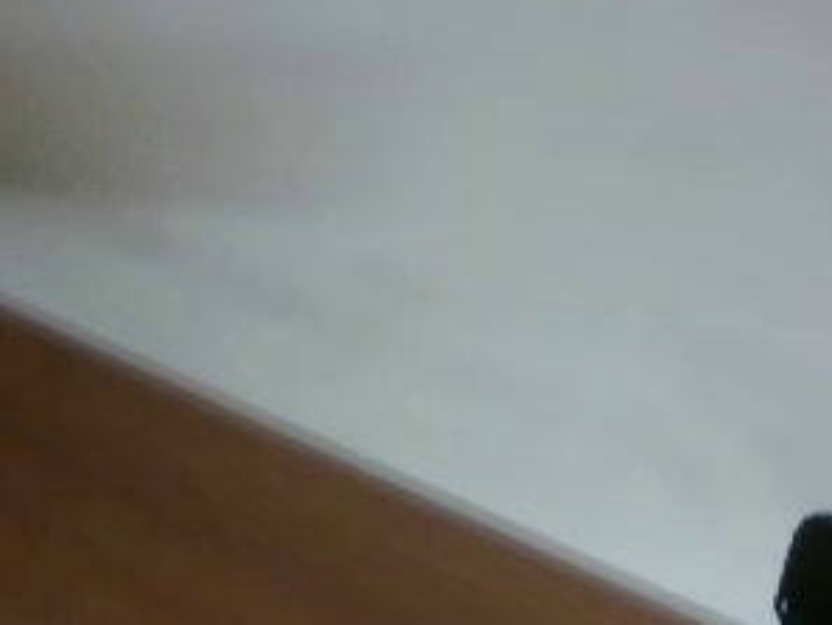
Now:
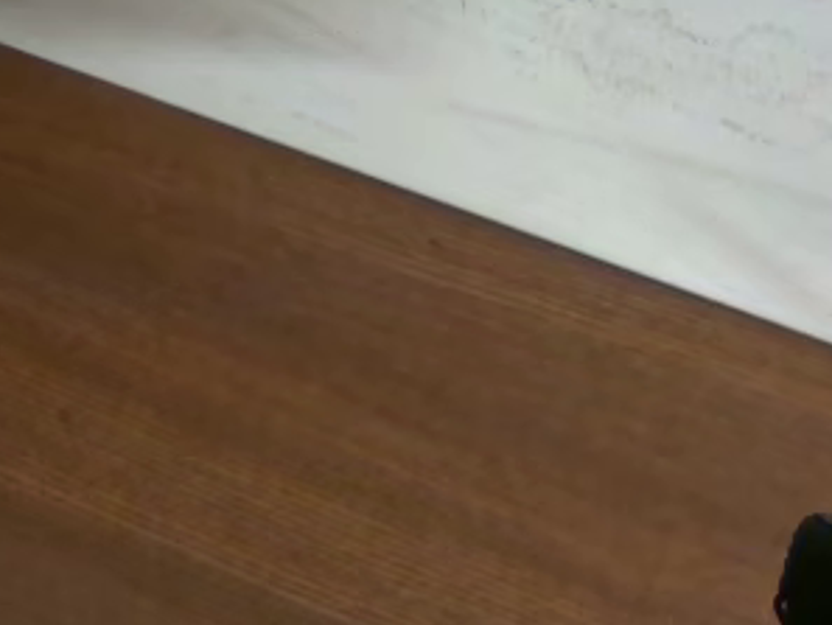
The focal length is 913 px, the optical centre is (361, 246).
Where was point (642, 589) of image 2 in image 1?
out of view
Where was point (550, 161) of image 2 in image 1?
[491, 482]
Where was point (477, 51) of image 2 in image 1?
[447, 413]
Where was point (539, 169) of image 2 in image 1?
[483, 486]
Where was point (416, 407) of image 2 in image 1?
out of view
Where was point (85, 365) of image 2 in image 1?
[159, 604]
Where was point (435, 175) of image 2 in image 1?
[413, 483]
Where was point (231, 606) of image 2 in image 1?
out of view
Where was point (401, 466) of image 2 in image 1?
out of view
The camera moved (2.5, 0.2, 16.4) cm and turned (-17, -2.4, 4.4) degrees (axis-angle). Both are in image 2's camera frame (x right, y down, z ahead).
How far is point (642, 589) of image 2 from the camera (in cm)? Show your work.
In image 1: out of view, so can't triangulate
Estimated depth: about 30.2 cm
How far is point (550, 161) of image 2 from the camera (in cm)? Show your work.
In image 1: (491, 482)
Lens distortion: small
With the camera's turn undone = (491, 482) rotated by (17, 2.4, -4.4) degrees = (533, 195)
Parallax in y = 195 - 161 = 34 px
Pixels from centre = 195 - 246 = -51 px
Depth = (focal length * move down - pixels from centre * move ahead) / parallax = (913 * 0.2 - (-51) * 16.4) / 34 = (182.6 - (-836.4)) / 34 = 1019 / 34 = 30.0 cm
